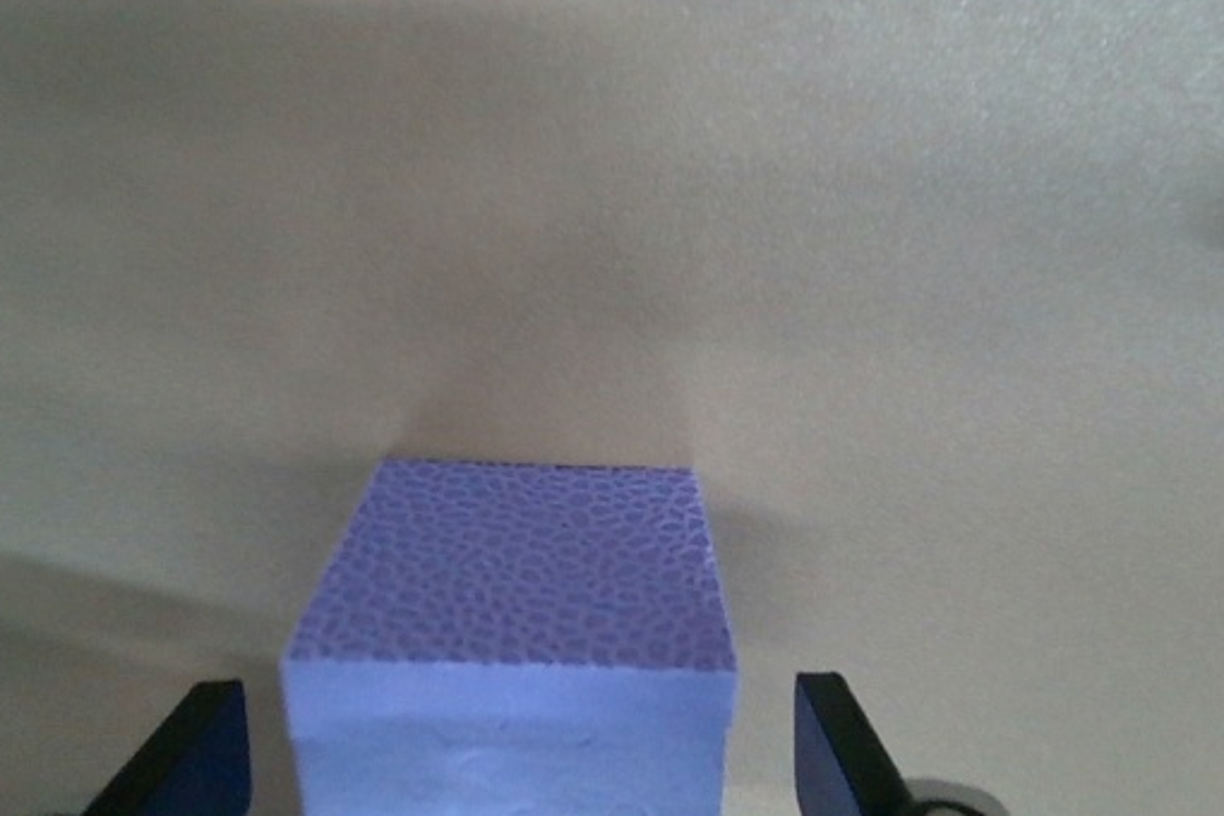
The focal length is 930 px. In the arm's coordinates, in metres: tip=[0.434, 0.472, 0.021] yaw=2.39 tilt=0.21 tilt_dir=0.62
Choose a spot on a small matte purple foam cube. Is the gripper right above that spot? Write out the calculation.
Small matte purple foam cube: pixel (510, 699)
Where the gripper would land: (522, 692)
Gap right in the image ~ 0.003 m
Gap up in the image ~ 0.027 m
Image right, in the arm's axes = (cos(yaw), sin(yaw)) = (cos(2.39), sin(2.39)) = (-0.731, 0.683)
Image up, in the arm's axes = (-sin(yaw), cos(yaw)) = (-0.683, -0.731)
Move = gap right * image right + gap up * image up = 0.003 * (-0.731, 0.683) + 0.027 * (-0.683, -0.731) = (-0.021, -0.018) m
New position = tip + move = (0.434, 0.472) + (-0.021, -0.018) = (0.413, 0.454) m
Length of the move = sqrt((-0.021)**2 + (-0.018)**2) = 0.028 m
Lined up (within 0.02 m)? 0.028 >= 0.02, so no
